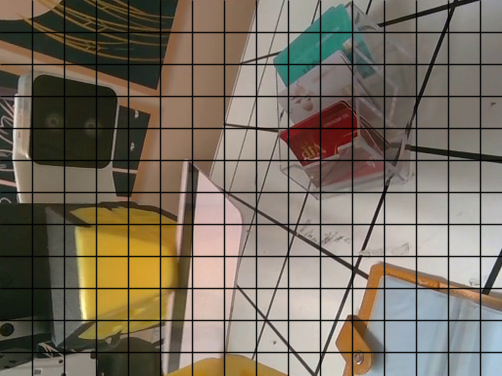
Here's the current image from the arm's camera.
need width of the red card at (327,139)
about 1.4 inches

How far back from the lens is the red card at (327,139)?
about 12.0 inches

